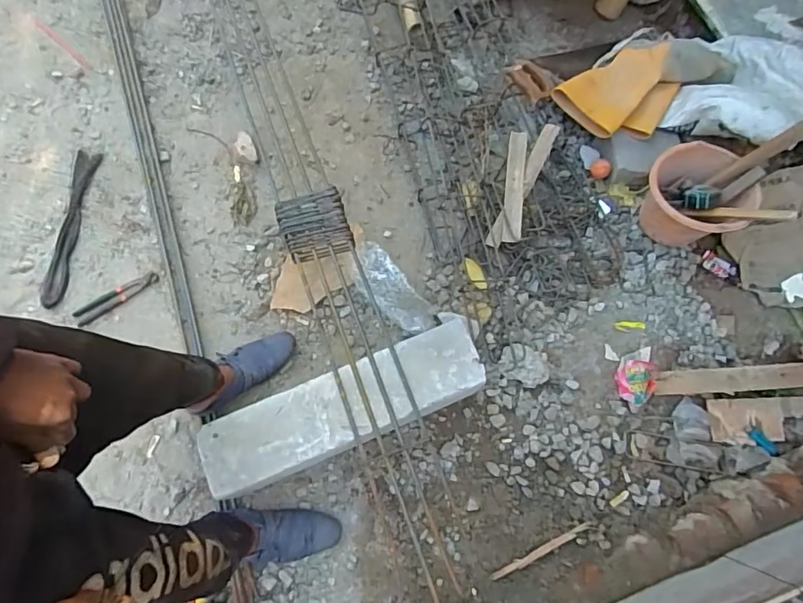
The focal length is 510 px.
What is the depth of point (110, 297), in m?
1.332
